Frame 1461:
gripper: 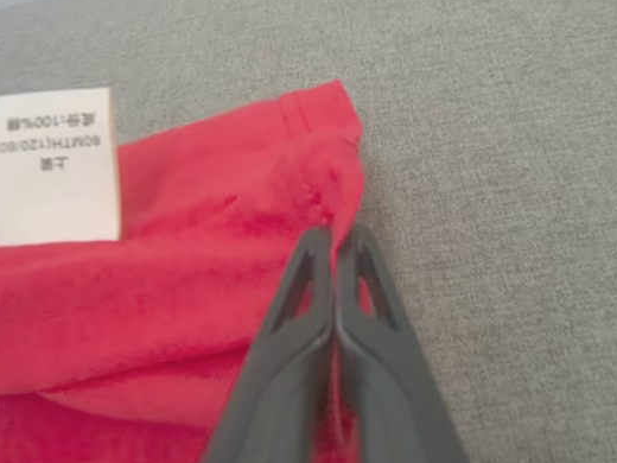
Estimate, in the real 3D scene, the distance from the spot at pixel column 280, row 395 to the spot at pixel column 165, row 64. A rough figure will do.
8 inches
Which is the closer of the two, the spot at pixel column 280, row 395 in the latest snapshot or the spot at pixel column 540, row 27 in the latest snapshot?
the spot at pixel column 280, row 395 in the latest snapshot
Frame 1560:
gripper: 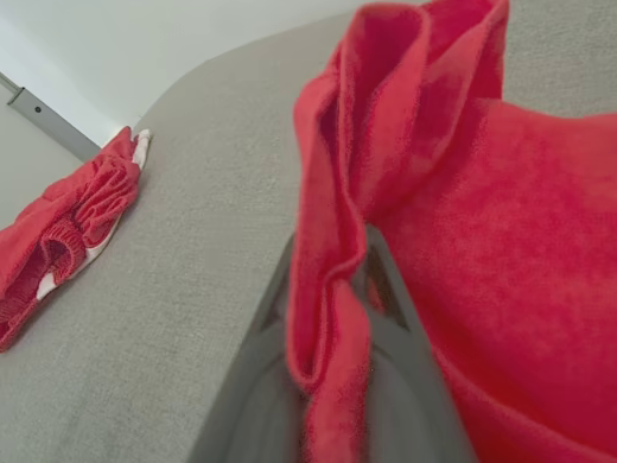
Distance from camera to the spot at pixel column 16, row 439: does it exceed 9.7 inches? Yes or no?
yes
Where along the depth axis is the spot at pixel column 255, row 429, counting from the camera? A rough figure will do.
3 inches
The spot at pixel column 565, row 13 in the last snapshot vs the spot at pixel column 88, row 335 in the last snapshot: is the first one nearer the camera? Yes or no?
yes
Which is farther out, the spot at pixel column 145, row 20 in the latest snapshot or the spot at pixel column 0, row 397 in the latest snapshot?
the spot at pixel column 145, row 20 in the latest snapshot
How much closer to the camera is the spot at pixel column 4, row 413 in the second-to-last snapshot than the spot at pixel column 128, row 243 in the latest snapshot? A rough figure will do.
12 inches
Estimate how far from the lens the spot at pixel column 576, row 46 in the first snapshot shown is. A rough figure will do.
7 inches
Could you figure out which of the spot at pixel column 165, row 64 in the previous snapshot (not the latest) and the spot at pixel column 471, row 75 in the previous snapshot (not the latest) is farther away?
the spot at pixel column 165, row 64 in the previous snapshot (not the latest)
